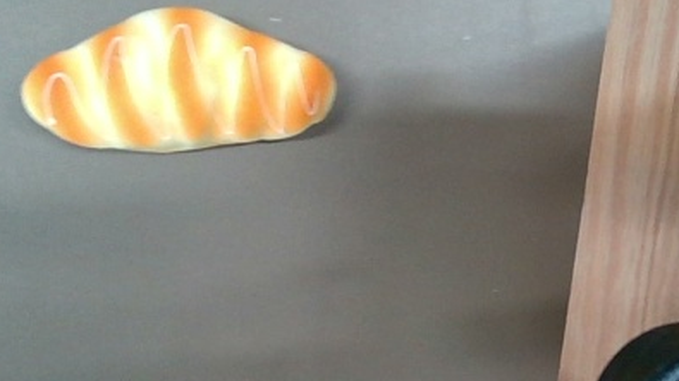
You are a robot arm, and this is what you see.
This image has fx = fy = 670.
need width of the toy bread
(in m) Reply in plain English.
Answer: From the image, the width of the toy bread is estimated at 0.062 meters.
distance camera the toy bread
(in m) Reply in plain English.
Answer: The photo places the toy bread at a depth of 0.288 meters.
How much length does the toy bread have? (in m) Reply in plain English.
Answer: From one end to the other, the toy bread is roughly 0.133 meters.
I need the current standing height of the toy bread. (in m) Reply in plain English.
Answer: The toy bread rises 0.037 meters from the table.
